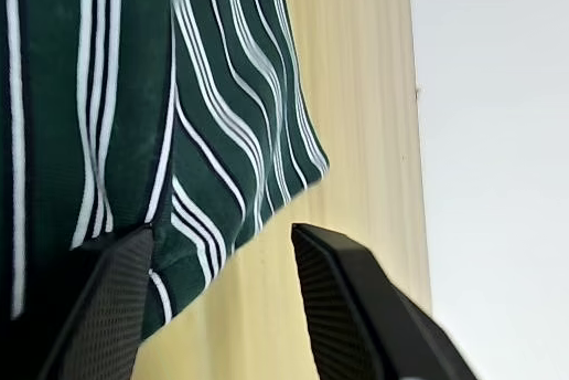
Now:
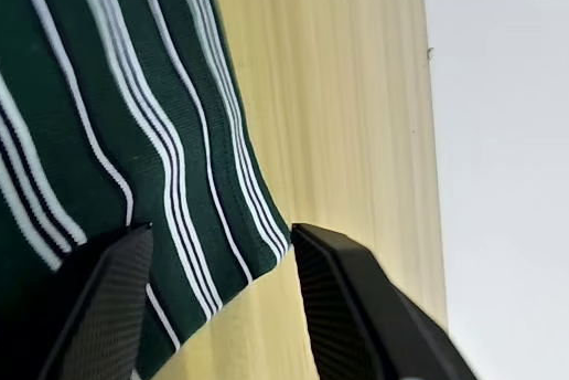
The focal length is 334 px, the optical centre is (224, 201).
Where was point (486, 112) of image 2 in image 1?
[495, 140]
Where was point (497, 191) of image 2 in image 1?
[505, 215]
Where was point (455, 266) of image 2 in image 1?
[463, 289]
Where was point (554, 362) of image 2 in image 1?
out of view
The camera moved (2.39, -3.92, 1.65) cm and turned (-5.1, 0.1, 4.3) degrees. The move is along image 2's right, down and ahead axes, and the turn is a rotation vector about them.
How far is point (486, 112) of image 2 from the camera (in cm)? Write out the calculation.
Same point in image 1: (495, 140)
Lens distortion: small
Without the rotation = (495, 140) rotated by (5.1, -0.1, -4.3) degrees = (494, 88)
Shift in y = 88 - 112 = -24 px
Pixels from centre = 88 - 201 = -113 px
Depth = (focal length * move down - pixels from centre * move ahead) / shift = (334 * (-3.92) - (-113) * 1.65) / (-24) = (-1309.28 - (-186.45)) / (-24) = -1122.83 / (-24) = 46.8 cm
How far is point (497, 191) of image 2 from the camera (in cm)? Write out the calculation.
Same point in image 1: (505, 215)
Lens distortion: small
Without the rotation = (505, 215) rotated by (5.1, -0.1, -4.3) degrees = (504, 164)
Shift in y = 164 - 191 = -27 px
Pixels from centre = 164 - 201 = -37 px
Depth = (focal length * move down - pixels from centre * move ahead) / shift = (334 * (-3.92) - (-37) * 1.65) / (-27) = (-1309.28 - (-61.05)) / (-27) = -1248.23 / (-27) = 46.2 cm
